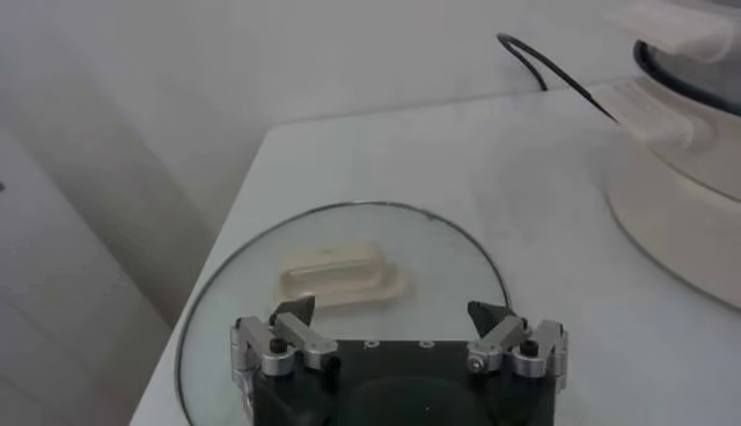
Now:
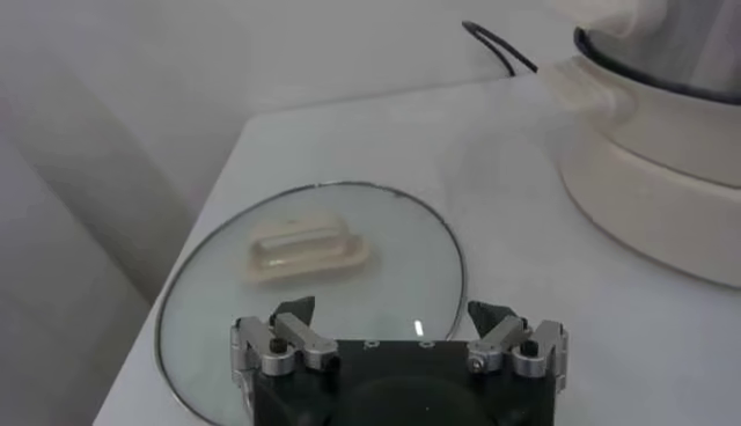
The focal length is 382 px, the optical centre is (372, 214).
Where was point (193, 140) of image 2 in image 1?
[213, 150]
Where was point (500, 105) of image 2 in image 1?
[535, 122]
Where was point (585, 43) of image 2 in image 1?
[648, 62]
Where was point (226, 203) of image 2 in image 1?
[249, 220]
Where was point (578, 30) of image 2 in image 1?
[638, 49]
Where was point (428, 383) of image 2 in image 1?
on the gripper
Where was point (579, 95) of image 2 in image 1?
[647, 122]
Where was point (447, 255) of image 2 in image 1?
[489, 287]
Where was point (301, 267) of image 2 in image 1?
[334, 299]
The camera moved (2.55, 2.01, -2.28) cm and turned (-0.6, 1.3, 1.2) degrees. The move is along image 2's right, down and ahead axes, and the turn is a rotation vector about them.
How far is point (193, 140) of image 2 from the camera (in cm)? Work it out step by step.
Same point in image 1: (213, 150)
Lens distortion: small
With the camera's turn undone = (213, 150) rotated by (0.6, -1.3, -1.2) degrees = (201, 149)
Shift in y = 149 - 140 = 9 px, too small to triangulate
Depth by eye ≈ 69.0 cm
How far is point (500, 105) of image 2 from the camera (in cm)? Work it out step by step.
Same point in image 1: (535, 122)
Lens distortion: small
With the camera's turn undone = (535, 122) rotated by (0.6, -1.3, -1.2) degrees = (523, 115)
Shift in x = 523 - 500 = 23 px
Pixels from centre = 523 - 372 = 151 px
Depth = (focal length · move right - pixels from centre · move ahead) / shift = (382 · 2.55 - 151 · (-2.28)) / 23 = (974.1 - (-344.28)) / 23 = 1318.38 / 23 = 57.3 cm
